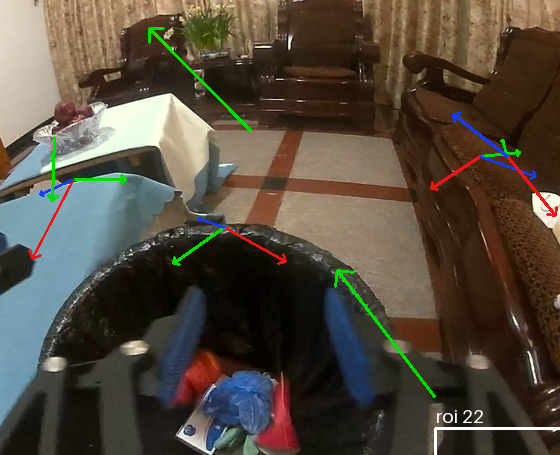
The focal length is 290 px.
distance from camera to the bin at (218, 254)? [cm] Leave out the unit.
32.1
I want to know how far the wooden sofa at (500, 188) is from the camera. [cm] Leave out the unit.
64.9
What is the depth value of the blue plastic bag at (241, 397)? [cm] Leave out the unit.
32.7
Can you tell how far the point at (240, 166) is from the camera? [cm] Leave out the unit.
153.3
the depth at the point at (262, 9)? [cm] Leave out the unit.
200.2
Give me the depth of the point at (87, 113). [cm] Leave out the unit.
68.3
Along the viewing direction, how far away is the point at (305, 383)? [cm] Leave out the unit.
32.3
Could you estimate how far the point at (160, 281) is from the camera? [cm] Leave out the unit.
31.8
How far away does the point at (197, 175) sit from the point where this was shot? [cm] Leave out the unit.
109.9
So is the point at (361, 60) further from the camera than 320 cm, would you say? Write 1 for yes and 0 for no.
0
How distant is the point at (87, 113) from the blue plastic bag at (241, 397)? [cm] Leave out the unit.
85.8
